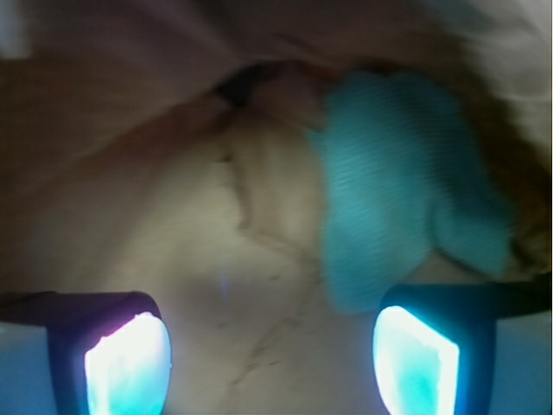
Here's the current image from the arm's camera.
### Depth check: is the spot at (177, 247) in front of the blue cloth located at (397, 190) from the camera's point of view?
no

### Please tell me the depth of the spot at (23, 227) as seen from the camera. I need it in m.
Approximately 0.124 meters.

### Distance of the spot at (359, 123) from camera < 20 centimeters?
yes

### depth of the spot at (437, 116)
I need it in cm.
The spot at (437, 116) sits about 9.2 centimeters away.

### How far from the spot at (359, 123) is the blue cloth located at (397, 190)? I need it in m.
Best guess: 0.027 meters.

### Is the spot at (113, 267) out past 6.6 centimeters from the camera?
yes

